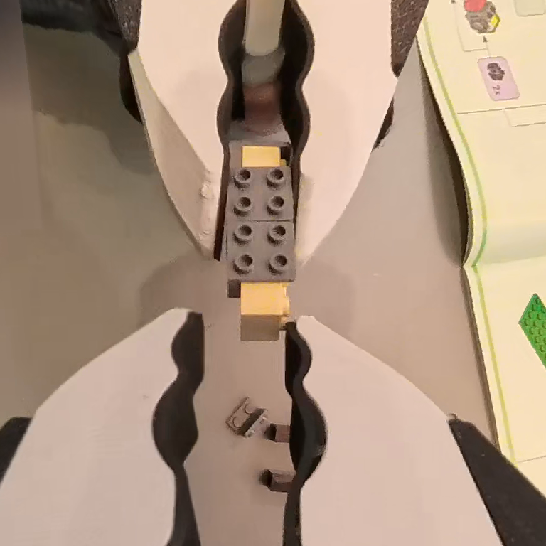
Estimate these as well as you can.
The depth of the point at 301,420 is 0.096 metres.
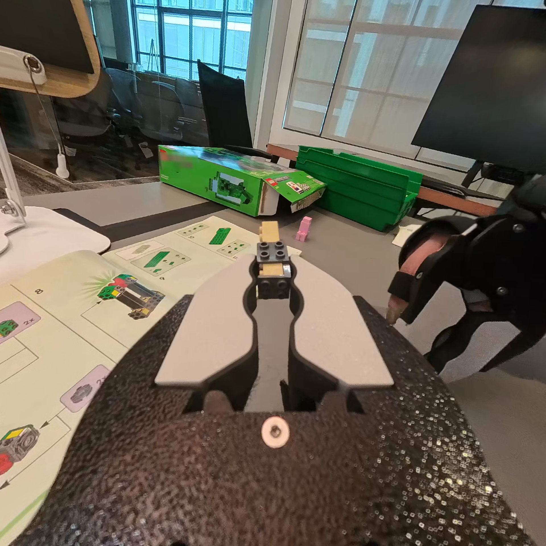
The depth of the point at 471,153 is 2.083 metres.
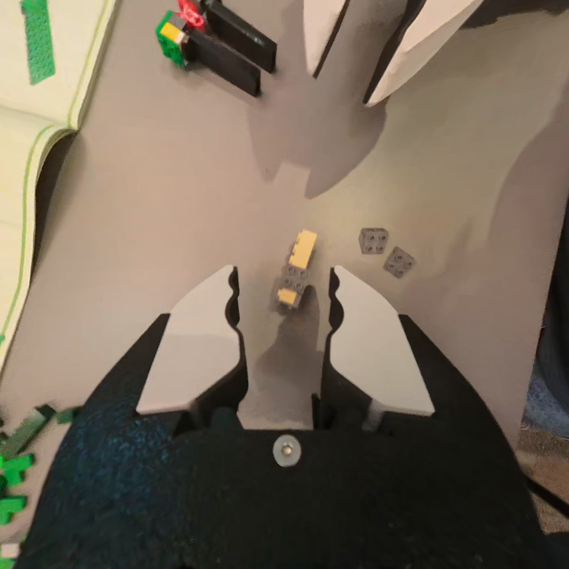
The depth of the point at 111,194 is 0.167 metres.
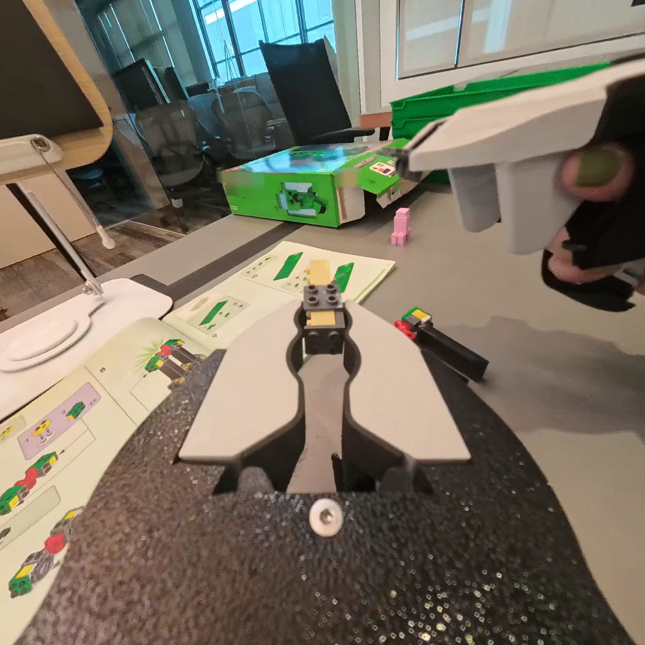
The depth of the point at 563,490 is 0.137 metres.
